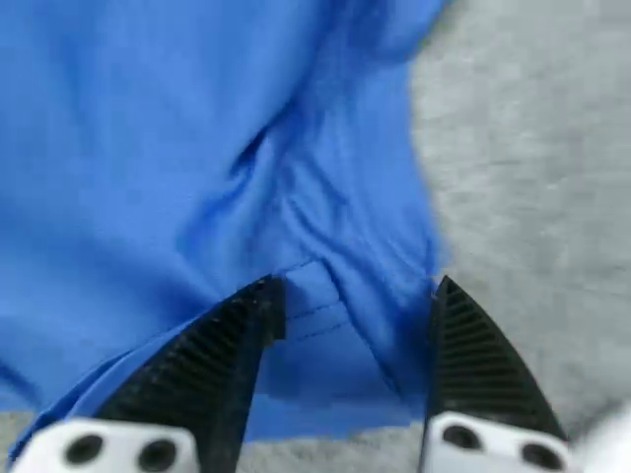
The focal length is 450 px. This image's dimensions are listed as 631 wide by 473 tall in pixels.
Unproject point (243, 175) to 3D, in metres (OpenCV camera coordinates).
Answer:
(-0.019, -0.015, 0.126)

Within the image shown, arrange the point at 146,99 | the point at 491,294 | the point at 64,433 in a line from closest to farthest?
the point at 64,433 < the point at 146,99 < the point at 491,294

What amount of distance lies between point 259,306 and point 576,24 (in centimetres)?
11.5

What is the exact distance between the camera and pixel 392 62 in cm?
12.3

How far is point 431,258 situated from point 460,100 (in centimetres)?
4.6

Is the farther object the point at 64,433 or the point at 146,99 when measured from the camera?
the point at 146,99

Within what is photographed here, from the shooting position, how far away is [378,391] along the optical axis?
145mm

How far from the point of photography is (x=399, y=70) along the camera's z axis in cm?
12.4

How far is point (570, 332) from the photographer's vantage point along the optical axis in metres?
0.16

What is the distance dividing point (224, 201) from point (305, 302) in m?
0.04

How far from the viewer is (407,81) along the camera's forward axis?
125 millimetres

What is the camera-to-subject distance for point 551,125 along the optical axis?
13.1 cm

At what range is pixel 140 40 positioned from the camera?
0.12 m

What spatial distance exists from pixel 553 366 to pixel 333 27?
13.7 centimetres

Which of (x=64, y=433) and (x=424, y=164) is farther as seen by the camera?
(x=424, y=164)

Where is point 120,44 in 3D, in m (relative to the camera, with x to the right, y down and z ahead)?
(-0.049, -0.048, 0.116)

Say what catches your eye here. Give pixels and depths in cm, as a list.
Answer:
- blue cloth (197, 148): 12.3 cm

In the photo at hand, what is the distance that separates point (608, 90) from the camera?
0.13m
